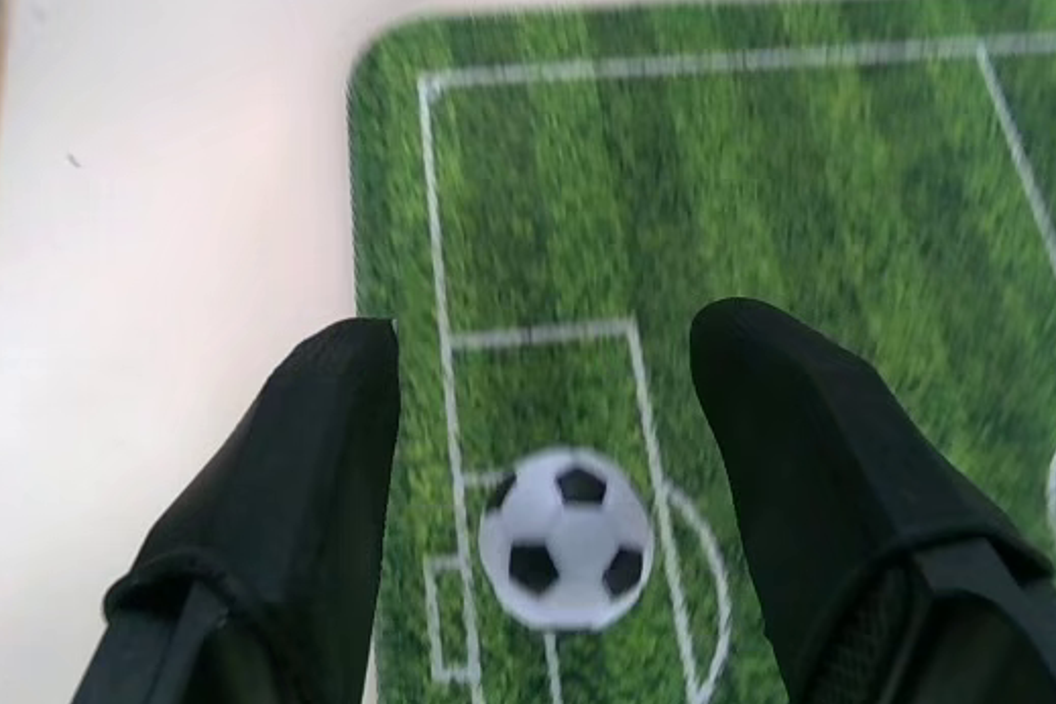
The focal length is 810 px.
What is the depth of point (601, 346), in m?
0.13
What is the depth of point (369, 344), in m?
0.09
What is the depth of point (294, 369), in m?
0.08
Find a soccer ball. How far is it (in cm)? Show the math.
Position in the image: (566, 546)
Edges: (479, 539), (652, 539)
Span in the image = 652 − 479 = 173 px
Real span ≈ 2.5 cm
Depth = focal length × real span ÷ span in the image = 810 × 2.5 ÷ 173 = 11.7 cm
